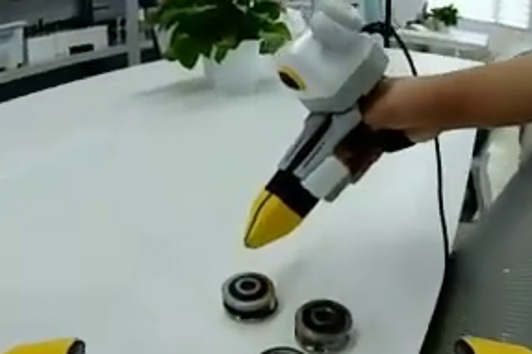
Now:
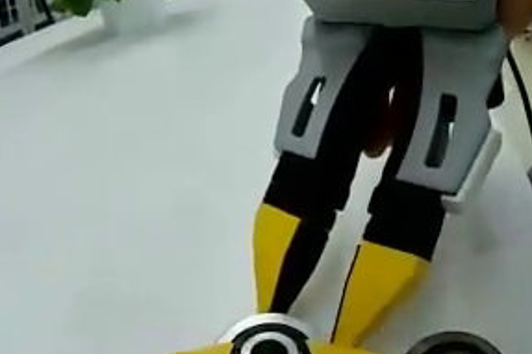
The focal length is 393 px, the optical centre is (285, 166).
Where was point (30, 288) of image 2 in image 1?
[139, 245]
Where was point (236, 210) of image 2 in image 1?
hidden
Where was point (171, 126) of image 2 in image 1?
[238, 175]
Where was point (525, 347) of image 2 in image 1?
[378, 326]
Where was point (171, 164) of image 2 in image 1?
[232, 198]
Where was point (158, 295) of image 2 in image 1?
[207, 260]
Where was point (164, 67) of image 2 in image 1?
[244, 128]
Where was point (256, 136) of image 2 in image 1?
hidden
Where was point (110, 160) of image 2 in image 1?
[196, 188]
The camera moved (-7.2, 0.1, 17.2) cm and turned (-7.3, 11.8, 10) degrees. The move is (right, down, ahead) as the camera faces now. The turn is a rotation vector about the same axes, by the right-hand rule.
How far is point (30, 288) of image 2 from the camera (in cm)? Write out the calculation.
Same point in image 1: (139, 245)
Lens distortion: too large to triangulate
Estimated depth ≈ 16.9 cm
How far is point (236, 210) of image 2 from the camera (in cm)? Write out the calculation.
Same point in image 1: hidden, so can't triangulate
Estimated depth ≈ 22.3 cm
